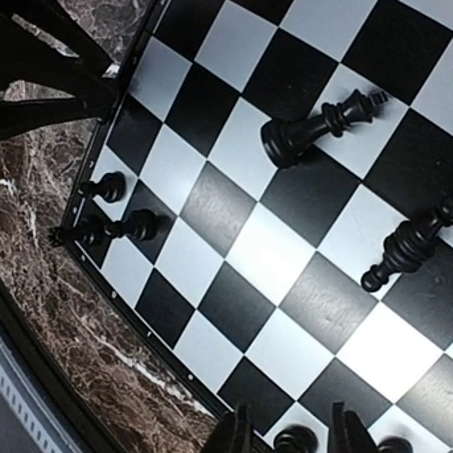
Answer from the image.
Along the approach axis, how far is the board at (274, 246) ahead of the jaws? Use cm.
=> 9.6
